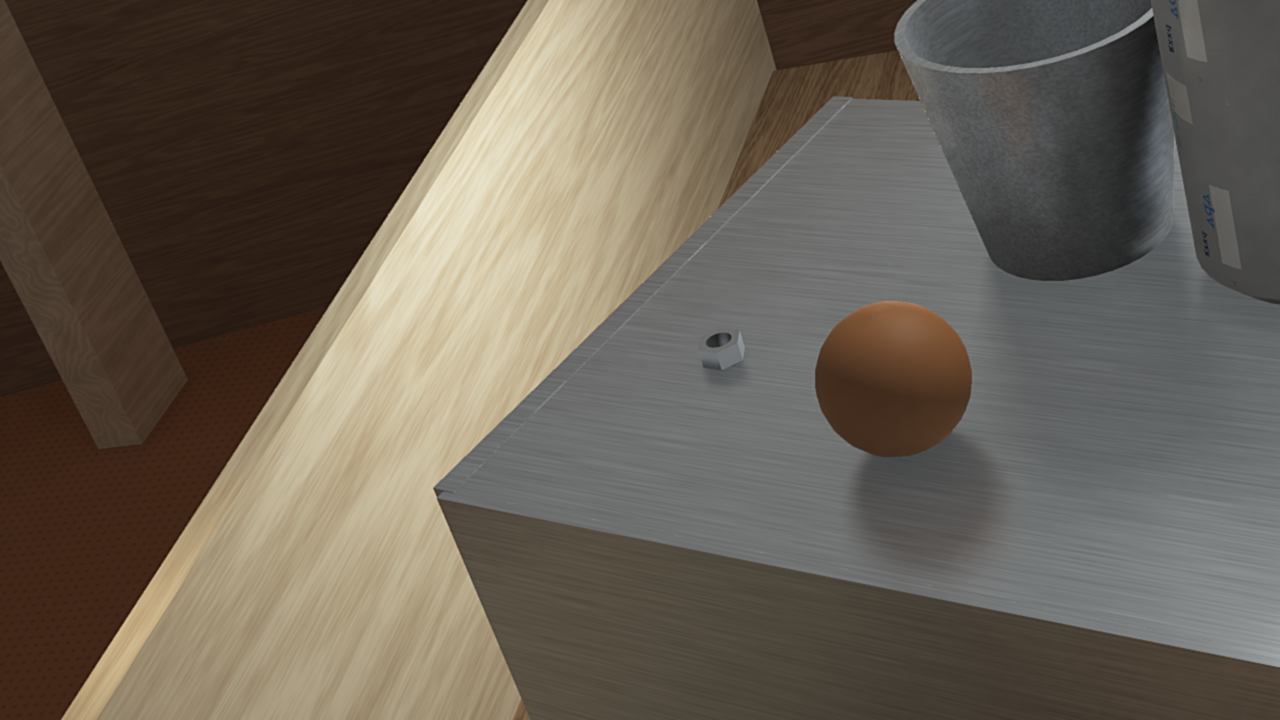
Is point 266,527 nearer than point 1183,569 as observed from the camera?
No

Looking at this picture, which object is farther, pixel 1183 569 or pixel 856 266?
pixel 856 266

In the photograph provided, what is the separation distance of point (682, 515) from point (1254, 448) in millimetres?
155

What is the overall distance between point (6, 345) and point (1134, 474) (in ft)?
11.131

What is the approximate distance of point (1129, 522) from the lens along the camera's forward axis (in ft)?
1.705

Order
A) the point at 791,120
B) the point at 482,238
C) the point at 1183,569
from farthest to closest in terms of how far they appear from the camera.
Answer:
the point at 791,120 > the point at 482,238 > the point at 1183,569

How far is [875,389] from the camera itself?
0.546 m

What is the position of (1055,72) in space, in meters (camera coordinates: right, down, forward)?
(0.115, -0.080, 0.574)

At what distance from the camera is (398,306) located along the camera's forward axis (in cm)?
126.9

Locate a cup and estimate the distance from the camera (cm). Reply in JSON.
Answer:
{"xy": [1049, 126], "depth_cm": 58.6}

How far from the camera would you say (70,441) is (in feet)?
11.532

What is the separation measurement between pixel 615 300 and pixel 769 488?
1043mm

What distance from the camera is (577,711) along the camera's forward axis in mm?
649

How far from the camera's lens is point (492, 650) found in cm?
134.0

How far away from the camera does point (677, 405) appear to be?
2.060 ft

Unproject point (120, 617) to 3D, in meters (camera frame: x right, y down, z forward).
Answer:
(-0.756, 0.375, 3.006)

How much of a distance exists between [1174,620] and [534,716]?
0.811ft

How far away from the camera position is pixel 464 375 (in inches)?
53.00
